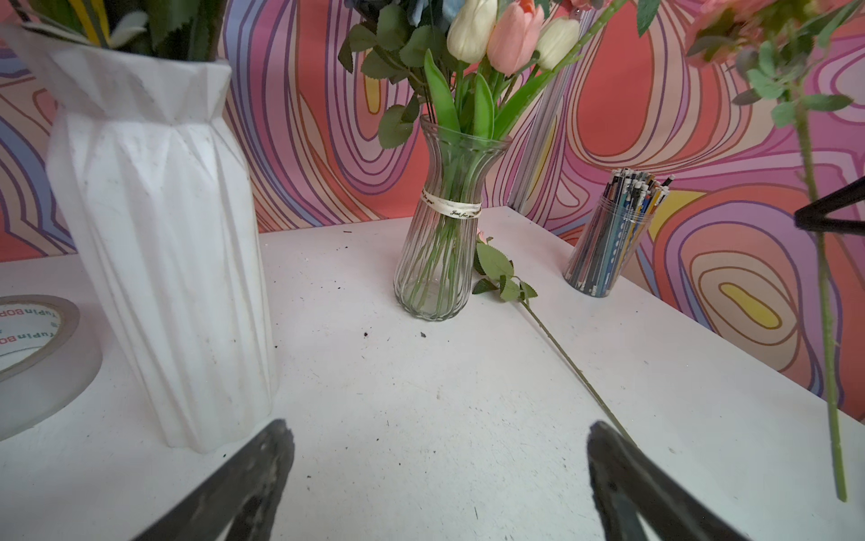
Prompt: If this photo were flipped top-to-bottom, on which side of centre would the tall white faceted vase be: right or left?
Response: Left

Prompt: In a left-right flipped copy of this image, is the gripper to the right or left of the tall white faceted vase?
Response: Left

